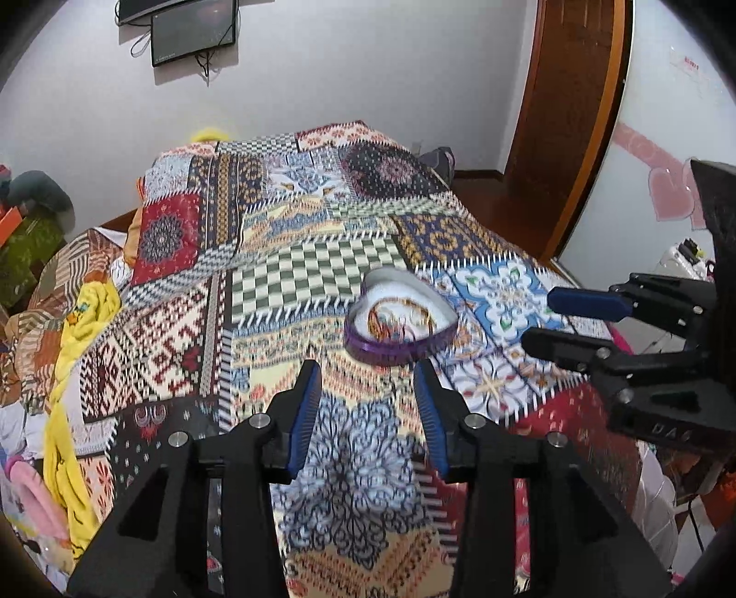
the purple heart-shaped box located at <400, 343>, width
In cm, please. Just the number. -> 9.2
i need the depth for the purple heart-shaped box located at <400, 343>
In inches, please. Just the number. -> 8.6
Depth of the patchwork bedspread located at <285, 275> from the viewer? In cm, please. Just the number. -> 29.7
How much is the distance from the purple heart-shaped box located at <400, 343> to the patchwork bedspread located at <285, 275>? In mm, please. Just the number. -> 151
